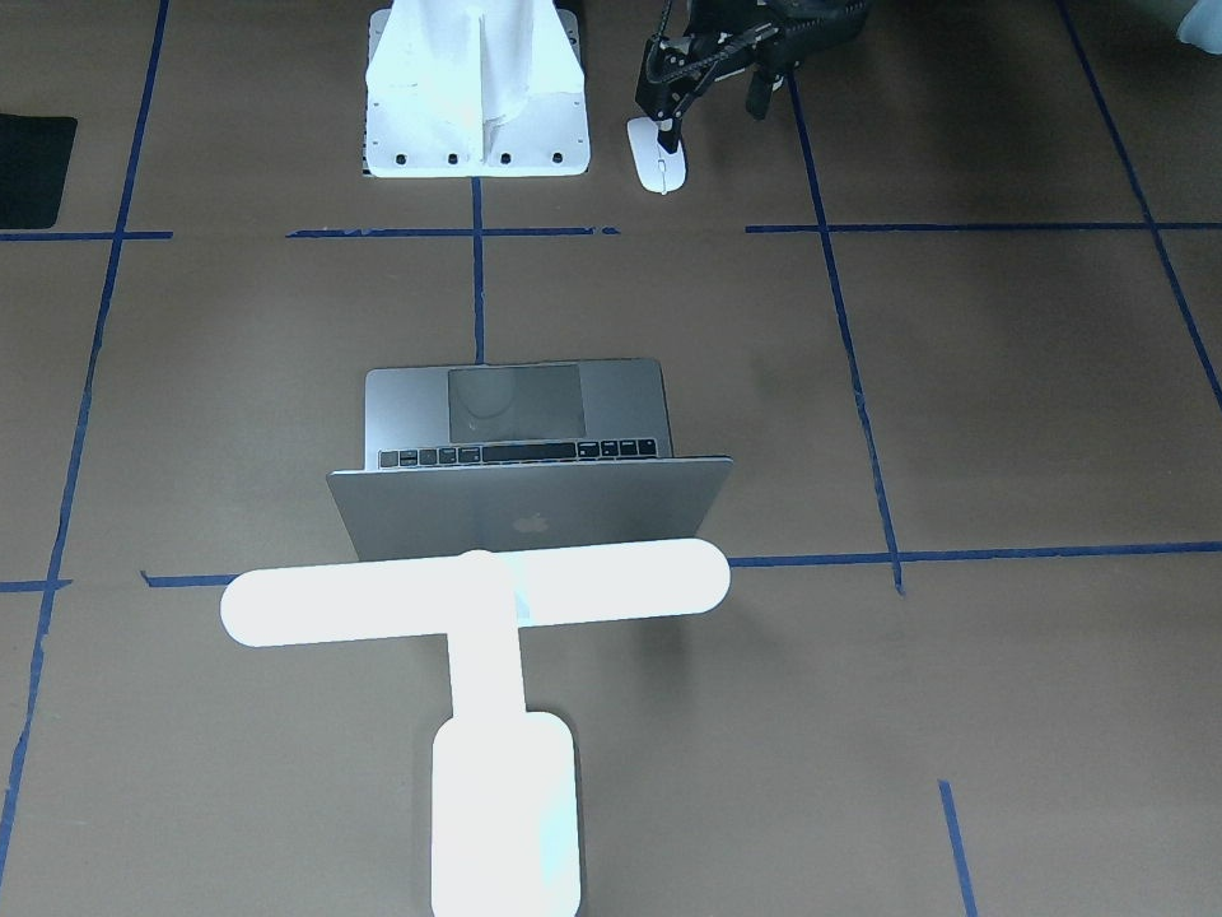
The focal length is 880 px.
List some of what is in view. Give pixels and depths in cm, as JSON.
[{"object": "grey laptop", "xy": [495, 456], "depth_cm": 87.7}, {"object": "white desk lamp", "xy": [505, 819], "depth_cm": 42.7}, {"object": "blue tape line", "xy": [479, 287], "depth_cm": 96.5}]
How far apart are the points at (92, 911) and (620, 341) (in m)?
0.71
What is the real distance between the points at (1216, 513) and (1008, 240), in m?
0.37
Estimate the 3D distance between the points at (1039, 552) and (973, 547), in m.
0.07
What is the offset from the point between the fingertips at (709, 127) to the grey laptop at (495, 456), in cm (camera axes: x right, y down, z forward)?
-19.2, 28.5, 11.0
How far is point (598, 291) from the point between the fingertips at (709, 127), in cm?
24.4
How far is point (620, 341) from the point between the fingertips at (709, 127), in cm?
25.0
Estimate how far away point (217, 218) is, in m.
0.99
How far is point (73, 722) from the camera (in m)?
0.76
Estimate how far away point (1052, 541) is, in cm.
87.7
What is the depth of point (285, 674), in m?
0.79
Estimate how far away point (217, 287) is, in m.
0.96
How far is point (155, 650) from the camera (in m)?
0.79
